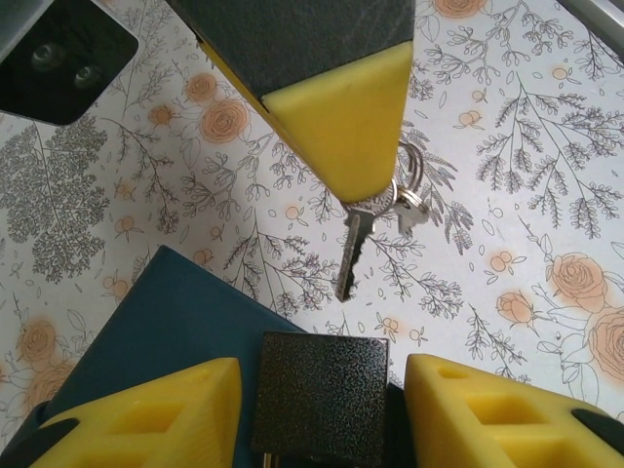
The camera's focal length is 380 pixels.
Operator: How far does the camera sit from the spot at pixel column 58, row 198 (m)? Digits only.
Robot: 0.295
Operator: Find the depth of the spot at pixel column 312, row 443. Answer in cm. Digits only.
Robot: 9.0
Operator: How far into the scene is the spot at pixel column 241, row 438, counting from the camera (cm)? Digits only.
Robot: 9.8
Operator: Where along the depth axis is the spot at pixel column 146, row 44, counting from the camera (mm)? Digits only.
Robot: 332
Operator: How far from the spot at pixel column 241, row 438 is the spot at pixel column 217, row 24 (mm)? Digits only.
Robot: 98
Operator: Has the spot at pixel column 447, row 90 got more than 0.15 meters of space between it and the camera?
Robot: Yes.
